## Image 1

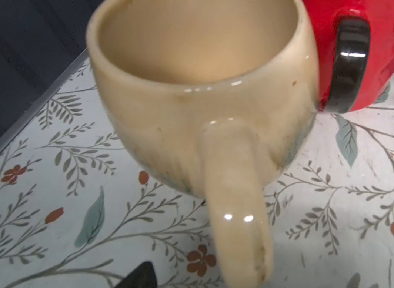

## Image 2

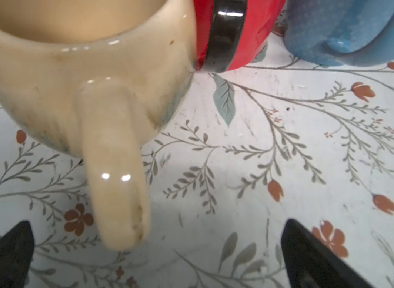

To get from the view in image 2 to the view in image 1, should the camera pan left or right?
left
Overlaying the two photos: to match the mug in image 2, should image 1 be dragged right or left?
left
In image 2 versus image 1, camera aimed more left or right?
right
